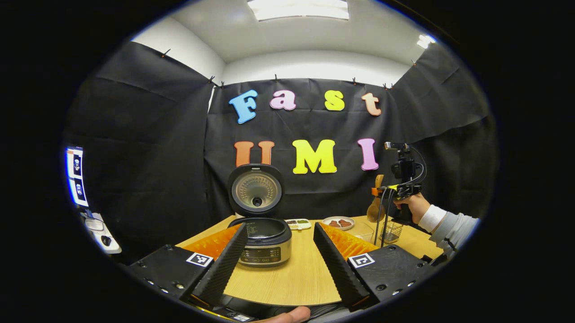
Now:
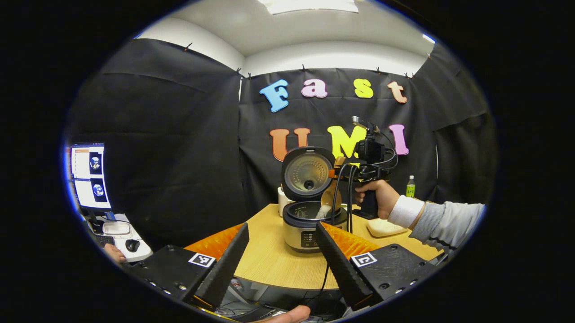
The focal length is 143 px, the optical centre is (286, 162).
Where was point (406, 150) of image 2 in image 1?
[375, 165]
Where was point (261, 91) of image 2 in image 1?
[231, 101]
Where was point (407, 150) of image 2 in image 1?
[377, 165]
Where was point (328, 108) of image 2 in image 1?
[295, 121]
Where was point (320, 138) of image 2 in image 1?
[284, 152]
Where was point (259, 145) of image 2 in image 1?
[223, 157]
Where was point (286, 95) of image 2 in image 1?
[255, 106]
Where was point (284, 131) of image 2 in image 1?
[249, 143]
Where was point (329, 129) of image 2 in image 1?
[294, 143]
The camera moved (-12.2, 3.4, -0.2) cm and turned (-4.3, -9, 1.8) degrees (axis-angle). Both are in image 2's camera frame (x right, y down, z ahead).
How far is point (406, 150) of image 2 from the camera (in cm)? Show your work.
In image 1: (375, 165)
Lens distortion: too large to triangulate
Depth ≈ 92.7 cm
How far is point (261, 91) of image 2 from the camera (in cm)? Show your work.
In image 1: (231, 101)
Lens distortion: too large to triangulate
Depth ≈ 119.8 cm
